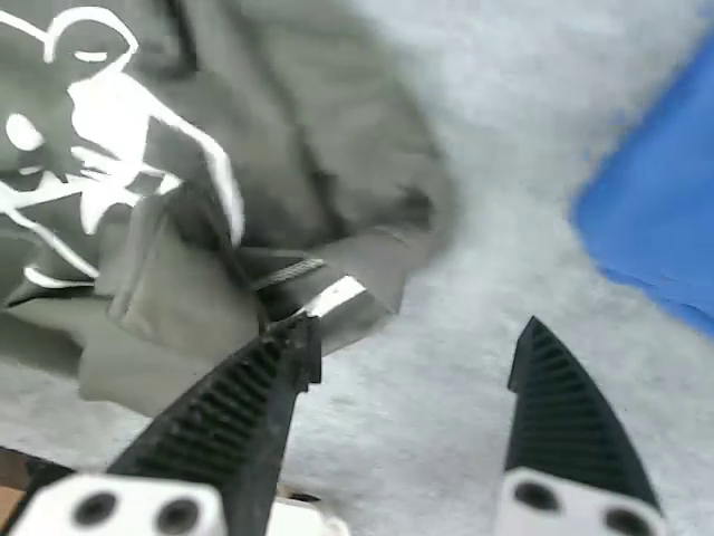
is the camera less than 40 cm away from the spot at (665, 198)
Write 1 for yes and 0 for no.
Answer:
1
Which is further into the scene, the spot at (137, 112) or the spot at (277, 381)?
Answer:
the spot at (137, 112)
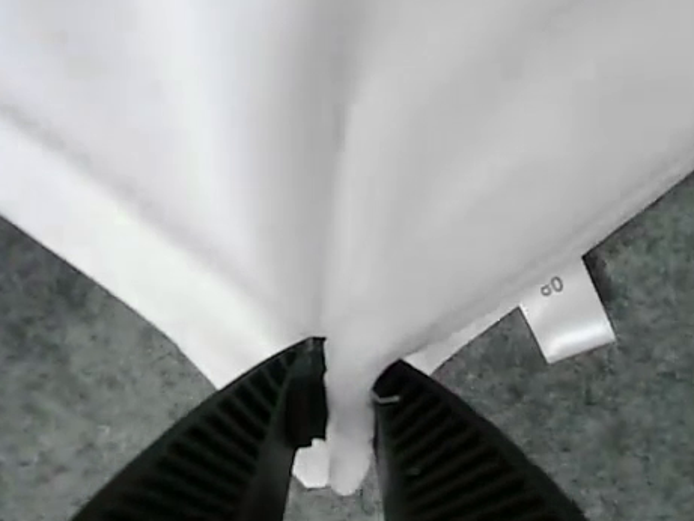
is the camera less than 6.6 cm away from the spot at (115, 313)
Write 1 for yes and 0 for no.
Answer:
0
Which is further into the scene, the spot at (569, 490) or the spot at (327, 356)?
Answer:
the spot at (569, 490)
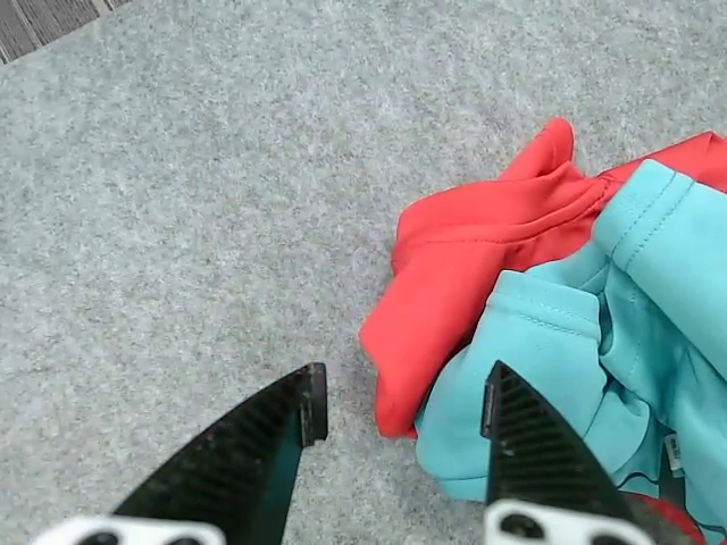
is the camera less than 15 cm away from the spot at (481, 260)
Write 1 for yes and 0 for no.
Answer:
0
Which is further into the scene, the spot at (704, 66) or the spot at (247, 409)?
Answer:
the spot at (704, 66)
